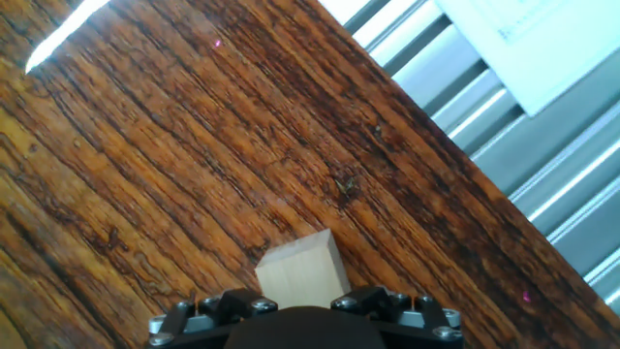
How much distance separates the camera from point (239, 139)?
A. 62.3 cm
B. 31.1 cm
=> B
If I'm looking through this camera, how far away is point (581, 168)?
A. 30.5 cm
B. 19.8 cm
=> A
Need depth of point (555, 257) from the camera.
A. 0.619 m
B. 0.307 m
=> B
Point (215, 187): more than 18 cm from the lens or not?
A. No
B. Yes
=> B
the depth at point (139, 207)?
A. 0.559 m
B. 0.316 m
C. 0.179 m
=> B
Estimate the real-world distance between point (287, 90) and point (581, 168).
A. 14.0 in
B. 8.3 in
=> B
